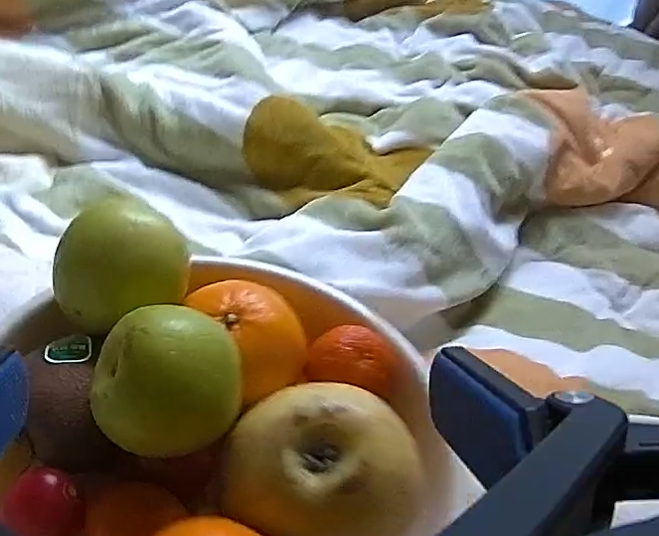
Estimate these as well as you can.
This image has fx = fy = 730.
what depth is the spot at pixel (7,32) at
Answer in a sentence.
Its depth is about 0.799 m.

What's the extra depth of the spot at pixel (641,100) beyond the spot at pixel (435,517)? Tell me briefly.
Something like 0.681 m.

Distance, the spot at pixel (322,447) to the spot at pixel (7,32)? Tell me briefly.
Best guess: 0.759 m.

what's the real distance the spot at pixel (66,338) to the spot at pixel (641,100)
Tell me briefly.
Roughly 0.889 m in a straight line.

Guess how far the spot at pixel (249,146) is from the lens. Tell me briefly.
0.690 m.

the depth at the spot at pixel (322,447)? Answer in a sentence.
The camera is 0.238 m from the spot at pixel (322,447).

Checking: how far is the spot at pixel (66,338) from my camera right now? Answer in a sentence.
The depth is 0.270 m.

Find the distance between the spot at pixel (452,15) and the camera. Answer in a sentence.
The depth is 0.990 m.

